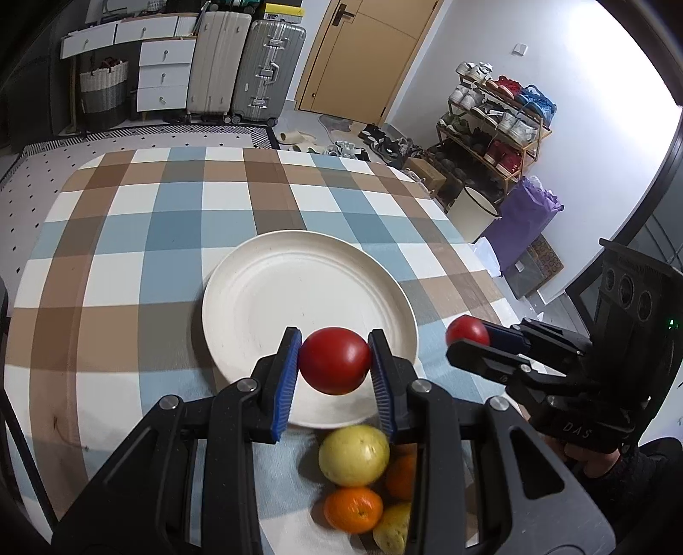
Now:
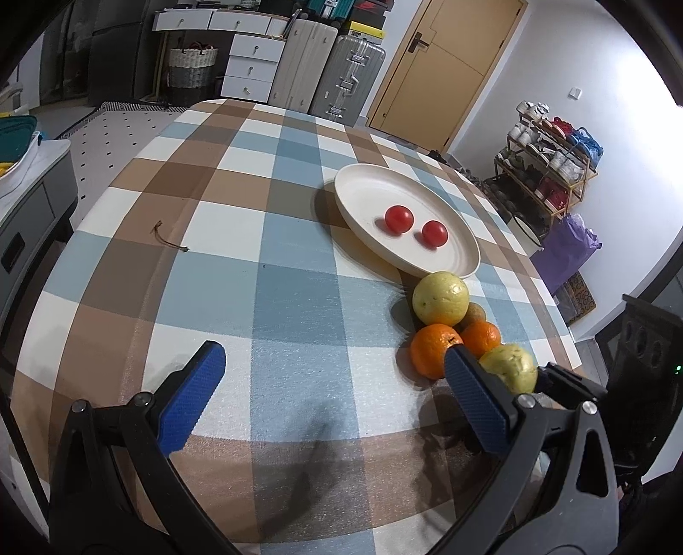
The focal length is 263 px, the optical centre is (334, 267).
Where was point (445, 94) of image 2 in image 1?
[377, 64]
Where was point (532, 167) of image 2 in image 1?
[479, 130]
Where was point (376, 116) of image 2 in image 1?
[305, 97]
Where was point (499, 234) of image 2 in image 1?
[449, 254]
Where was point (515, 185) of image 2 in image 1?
[462, 151]
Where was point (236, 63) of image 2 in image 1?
[147, 73]
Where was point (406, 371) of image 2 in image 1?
[324, 525]
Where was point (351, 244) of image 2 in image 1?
hidden
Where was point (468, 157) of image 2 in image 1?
[408, 125]
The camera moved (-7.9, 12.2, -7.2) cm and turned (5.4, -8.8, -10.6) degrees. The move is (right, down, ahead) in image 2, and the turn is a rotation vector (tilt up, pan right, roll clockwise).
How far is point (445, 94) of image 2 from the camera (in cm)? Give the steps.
Match in image 1: (377, 64)
Lens distortion: too large to triangulate
Estimated depth: about 190.1 cm
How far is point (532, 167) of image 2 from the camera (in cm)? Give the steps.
Match in image 1: (479, 130)
Lens distortion: too large to triangulate
Estimated depth: about 130.3 cm
